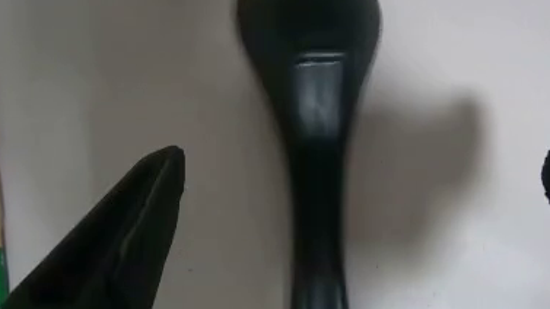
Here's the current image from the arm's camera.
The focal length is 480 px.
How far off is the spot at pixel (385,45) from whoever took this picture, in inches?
about 6.7 inches

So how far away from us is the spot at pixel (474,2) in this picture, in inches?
about 6.6 inches

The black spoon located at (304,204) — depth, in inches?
about 6.5 inches

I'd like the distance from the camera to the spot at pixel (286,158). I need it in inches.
about 6.6 inches

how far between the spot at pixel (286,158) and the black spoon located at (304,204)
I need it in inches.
about 0.7 inches

